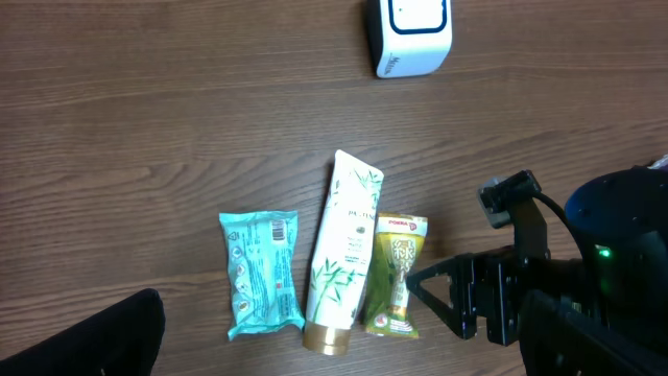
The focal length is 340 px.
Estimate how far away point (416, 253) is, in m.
0.36
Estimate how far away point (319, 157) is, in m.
0.42
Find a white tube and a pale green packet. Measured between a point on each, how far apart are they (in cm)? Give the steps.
White tube: at (341, 256), depth ≈ 36.4 cm
Pale green packet: at (261, 233), depth ≈ 36.5 cm
Difference in the image plane ≈ 9.0 cm
Depth difference = 36.5 - 36.4 = 0.1 cm
Distance = sqrt(difference in the image plane^2 + depth difference^2) = sqrt(9.0^2 + 0.1^2) = 9.0 cm
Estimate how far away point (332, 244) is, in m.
0.37
